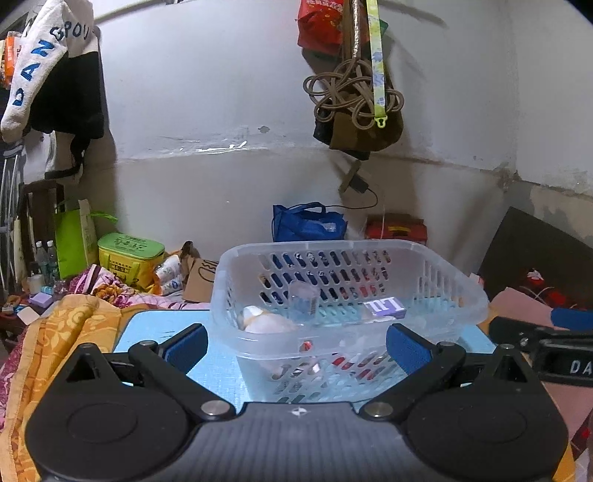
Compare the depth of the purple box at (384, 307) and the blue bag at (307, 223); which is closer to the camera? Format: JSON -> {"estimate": "purple box"}
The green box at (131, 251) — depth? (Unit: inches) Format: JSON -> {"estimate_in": 36.0}
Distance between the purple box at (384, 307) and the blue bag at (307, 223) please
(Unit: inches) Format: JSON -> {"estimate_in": 23.7}
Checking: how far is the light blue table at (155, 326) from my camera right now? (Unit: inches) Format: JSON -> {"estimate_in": 15.0}
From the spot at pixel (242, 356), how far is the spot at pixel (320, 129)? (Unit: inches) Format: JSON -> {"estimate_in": 28.7}
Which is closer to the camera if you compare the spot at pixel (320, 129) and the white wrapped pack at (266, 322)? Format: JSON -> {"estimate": "white wrapped pack at (266, 322)"}
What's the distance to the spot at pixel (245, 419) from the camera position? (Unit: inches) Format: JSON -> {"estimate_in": 2.2}
